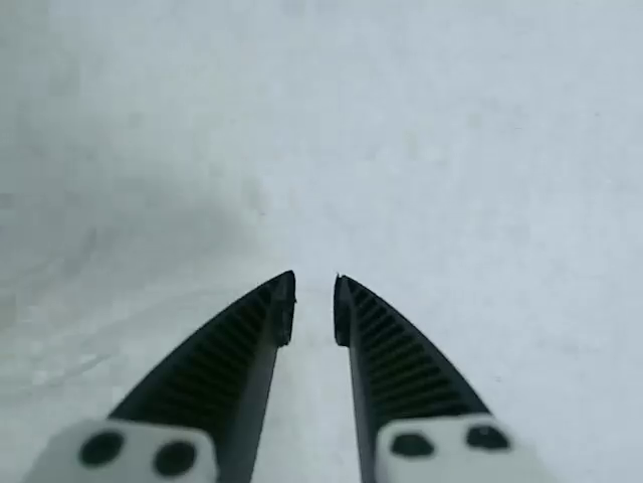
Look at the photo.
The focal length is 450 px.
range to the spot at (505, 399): 8.2 inches
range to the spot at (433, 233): 7.4 inches
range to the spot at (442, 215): 7.3 inches
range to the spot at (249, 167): 7.0 inches
